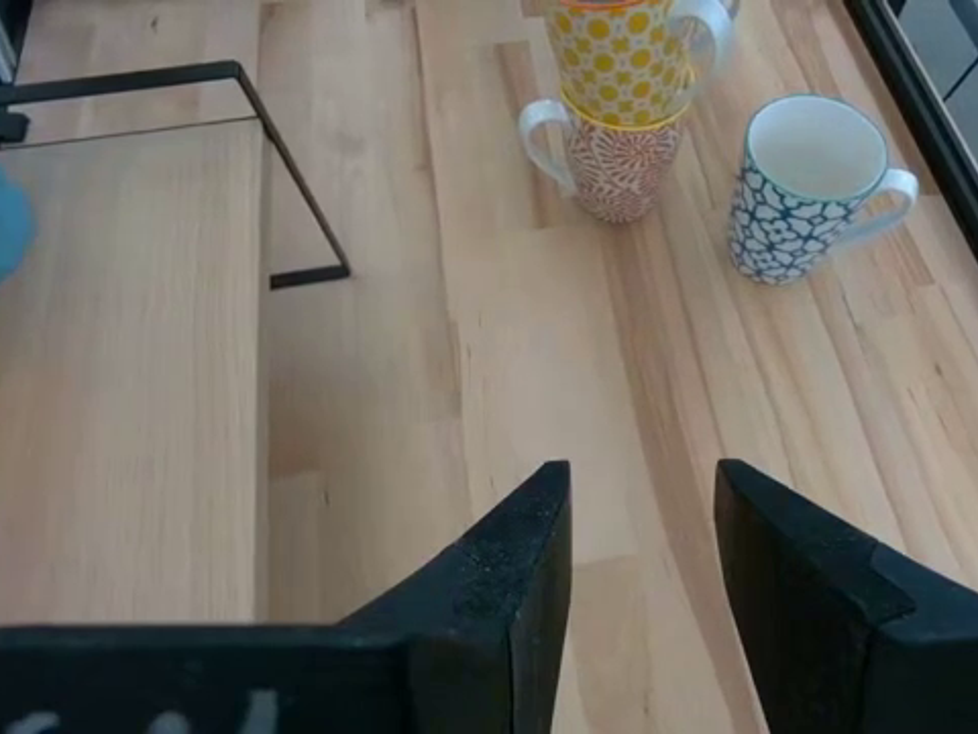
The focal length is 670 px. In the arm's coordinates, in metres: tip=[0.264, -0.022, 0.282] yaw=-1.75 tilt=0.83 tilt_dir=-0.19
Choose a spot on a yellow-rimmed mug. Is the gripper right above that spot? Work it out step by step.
Yellow-rimmed mug: at (618, 39)
Going straight down, the gripper lands at: (602, 651)
Offset right in the image ≈ 0.004 m
Offset up in the image ≈ 0.282 m
Image right, in the arm's axes = (cos(yaw), sin(yaw)) = (cos(-1.75), sin(-1.75)) = (-0.178, -0.984)
Image up, in the arm's axes = (-sin(yaw), cos(yaw)) = (0.984, -0.178)
Move = offset right * image right + offset up * image up = 0.004 * (-0.178, -0.984) + 0.282 * (0.984, -0.178) = (0.277, -0.054) m
Goal = tip + move = (0.264, -0.022) + (0.277, -0.054) = (0.541, -0.076) m
Length of the move = sqrt(0.277^2 + (-0.054)^2) = 0.282 m
Lined up (within 0.02 m)? 0.282 >= 0.02, so no
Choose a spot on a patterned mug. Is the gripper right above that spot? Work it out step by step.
Patterned mug: at (818, 172)
Going straight down, the gripper lands at: (602, 651)
Offset right in the image ≈ 0.134 m
Offset up in the image ≈ 0.272 m
Image right, in the arm's axes = (cos(yaw), sin(yaw)) = (cos(-1.75), sin(-1.75)) = (-0.178, -0.984)
Image up, in the arm's axes = (-sin(yaw), cos(yaw)) = (0.984, -0.178)
Move = offset right * image right + offset up * image up = 0.134 * (-0.178, -0.984) + 0.272 * (0.984, -0.178) = (0.244, -0.180) m
Goal = tip + move = (0.264, -0.022) + (0.244, -0.180) = (0.508, -0.202) m
Length of the move = sqrt(0.244^2 + (-0.180)^2) = 0.303 m
Lined up (within 0.02 m)? 0.303 >= 0.02, so no
